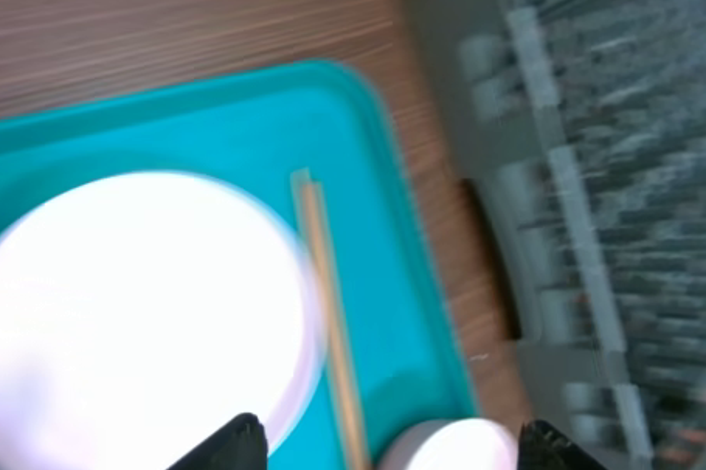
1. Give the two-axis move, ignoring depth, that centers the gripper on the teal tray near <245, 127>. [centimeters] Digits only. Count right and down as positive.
-9.6, -0.6
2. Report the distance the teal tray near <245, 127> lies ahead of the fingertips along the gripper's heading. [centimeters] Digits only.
25.8
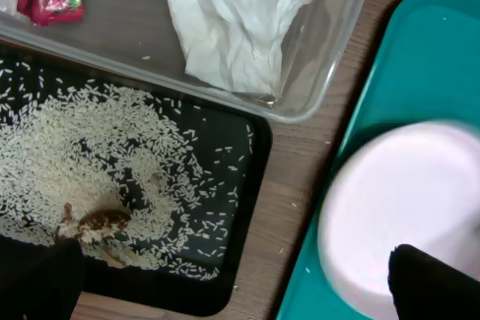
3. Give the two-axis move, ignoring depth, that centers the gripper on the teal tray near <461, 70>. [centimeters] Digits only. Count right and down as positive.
+20.9, -0.3
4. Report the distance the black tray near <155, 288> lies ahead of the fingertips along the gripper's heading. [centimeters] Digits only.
14.9
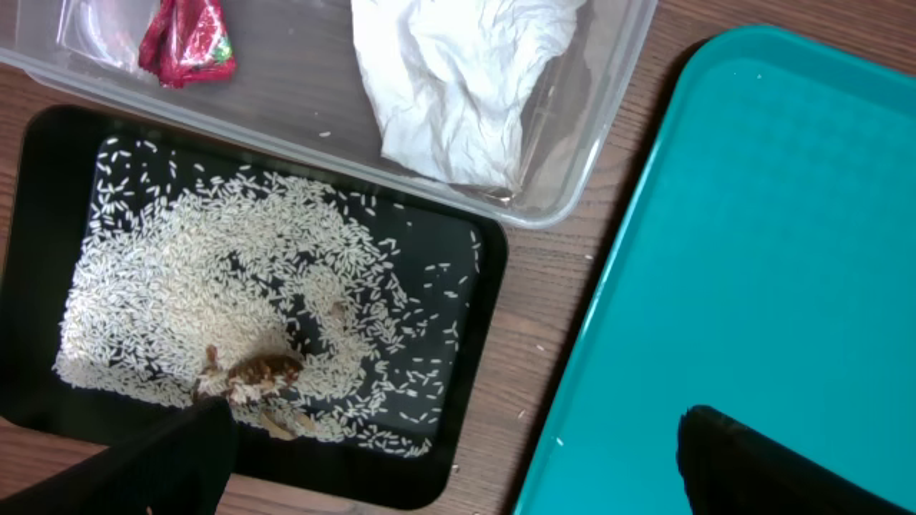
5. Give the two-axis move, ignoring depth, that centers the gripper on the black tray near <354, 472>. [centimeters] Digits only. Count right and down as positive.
-7.1, +19.8
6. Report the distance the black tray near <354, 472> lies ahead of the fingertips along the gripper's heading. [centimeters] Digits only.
14.8
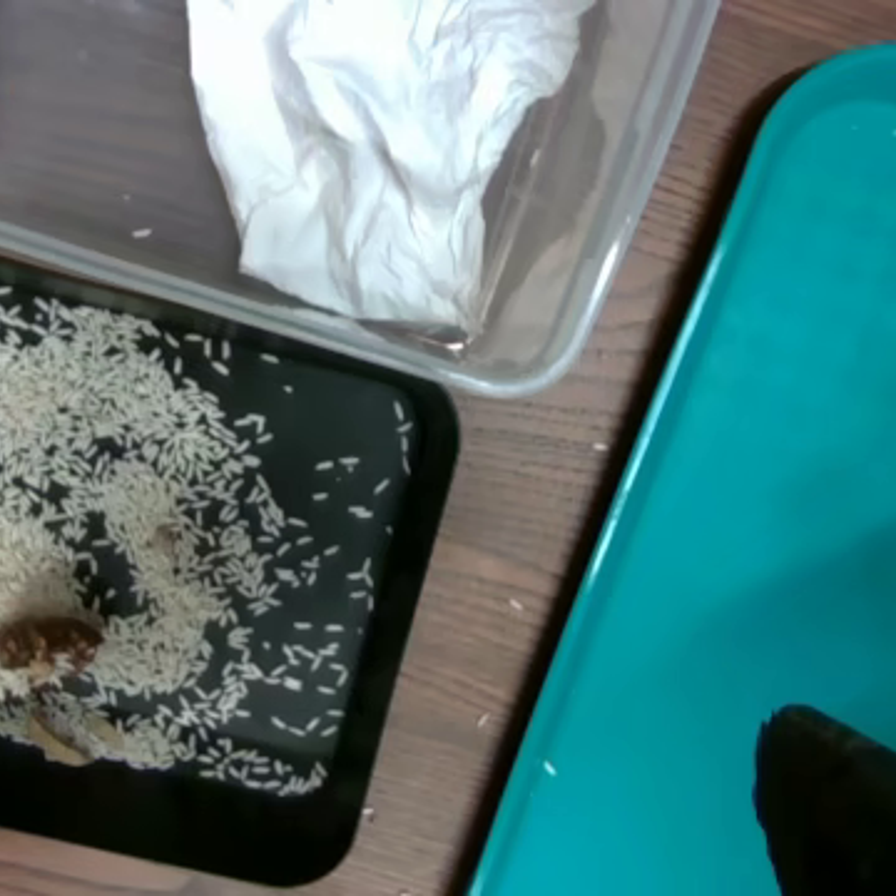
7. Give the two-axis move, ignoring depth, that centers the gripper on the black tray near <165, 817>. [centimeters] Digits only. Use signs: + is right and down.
-8.2, +19.6
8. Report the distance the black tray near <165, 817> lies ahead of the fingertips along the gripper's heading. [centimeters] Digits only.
14.9
